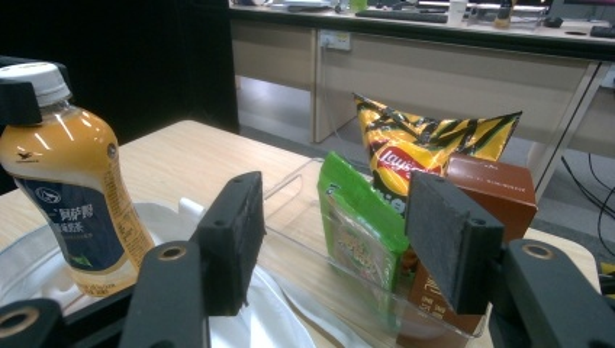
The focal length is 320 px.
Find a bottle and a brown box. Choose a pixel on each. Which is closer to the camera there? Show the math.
Bottle: pixel (58, 151), depth ≈ 17.6 cm
Brown box: pixel (496, 183), depth ≈ 19.7 cm
Comparison: 17.6 < 19.7
Answer: bottle
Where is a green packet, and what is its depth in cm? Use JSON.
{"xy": [367, 242], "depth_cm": 26.6}
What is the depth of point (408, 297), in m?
0.265
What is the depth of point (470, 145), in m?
0.274
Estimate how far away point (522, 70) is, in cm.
125.2
